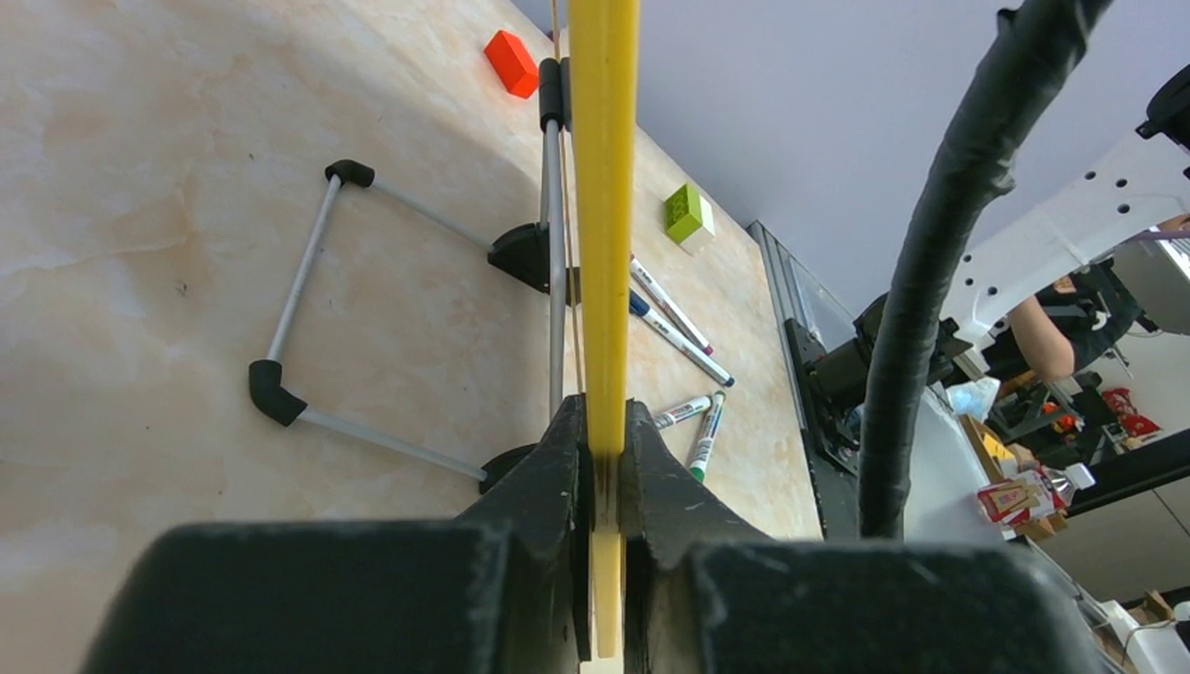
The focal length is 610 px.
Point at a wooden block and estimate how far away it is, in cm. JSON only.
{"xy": [510, 59], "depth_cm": 51.7}
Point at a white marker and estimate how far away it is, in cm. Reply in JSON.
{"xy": [684, 326], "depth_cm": 49.8}
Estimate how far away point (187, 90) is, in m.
0.272
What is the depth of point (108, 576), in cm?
16.2
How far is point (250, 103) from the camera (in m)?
0.295
